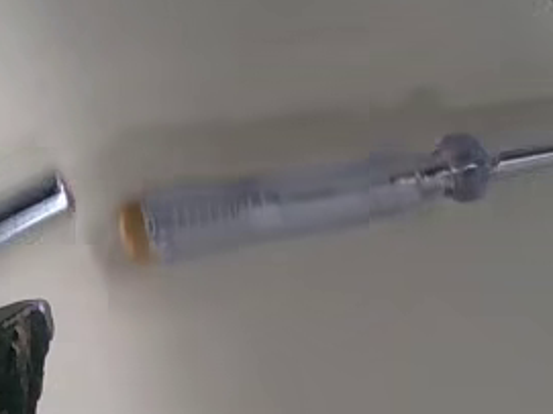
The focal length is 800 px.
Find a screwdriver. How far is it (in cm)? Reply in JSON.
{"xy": [182, 223], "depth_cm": 14.8}
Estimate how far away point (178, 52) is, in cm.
15.2
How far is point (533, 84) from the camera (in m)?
0.155
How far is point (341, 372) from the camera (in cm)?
14.7
